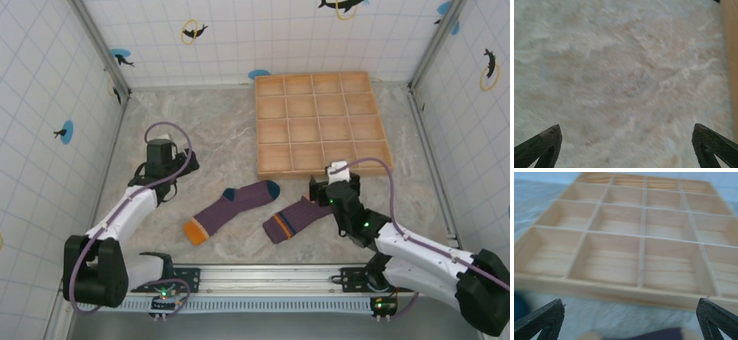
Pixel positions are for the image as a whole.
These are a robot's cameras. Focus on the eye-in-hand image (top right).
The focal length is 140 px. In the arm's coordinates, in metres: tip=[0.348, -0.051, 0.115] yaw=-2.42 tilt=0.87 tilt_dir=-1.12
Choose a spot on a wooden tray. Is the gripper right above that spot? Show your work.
Wooden tray: at (731, 52)
Where the gripper would land: (604, 133)
Offset right in the image ≈ 0.277 m
Offset up in the image ≈ 0.169 m
Image right, in the arm's axes = (cos(yaw), sin(yaw)) = (cos(-2.42), sin(-2.42)) = (-0.751, -0.661)
Image up, in the arm's axes = (-sin(yaw), cos(yaw)) = (0.661, -0.751)
Move = offset right × image right + offset up × image up = 0.277 × (-0.751, -0.661) + 0.169 × (0.661, -0.751) = (-0.096, -0.310) m
Target = tip + move = (0.348, -0.051) + (-0.096, -0.310) = (0.252, -0.361) m
Distance to move = √((-0.096)² + (-0.310)²) = 0.325 m
Lined up (within 0.02 m)? 0.325 ≥ 0.02, so no
